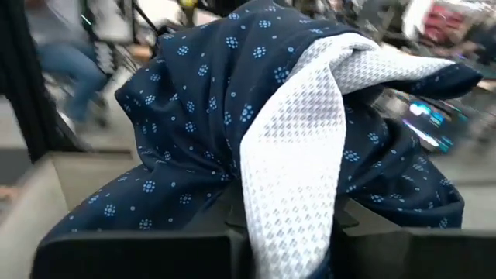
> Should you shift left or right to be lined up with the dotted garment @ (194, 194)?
I'd say left.
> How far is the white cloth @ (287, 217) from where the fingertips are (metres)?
Around 0.043 m, I'd say.
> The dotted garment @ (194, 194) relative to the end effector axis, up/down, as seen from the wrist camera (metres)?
Offset is 0.006 m down.
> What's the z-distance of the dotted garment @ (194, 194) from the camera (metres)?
I'd estimate 0.112 m.
